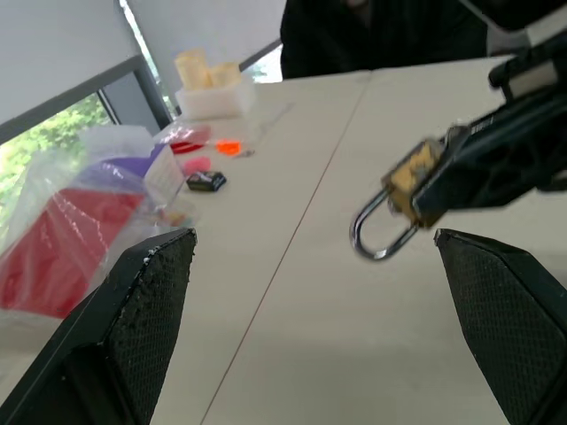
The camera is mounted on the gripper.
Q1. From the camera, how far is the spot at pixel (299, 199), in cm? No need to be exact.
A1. 40 cm.

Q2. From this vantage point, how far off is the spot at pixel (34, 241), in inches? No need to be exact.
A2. 12 in.

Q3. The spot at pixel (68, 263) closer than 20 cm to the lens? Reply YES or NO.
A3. NO.

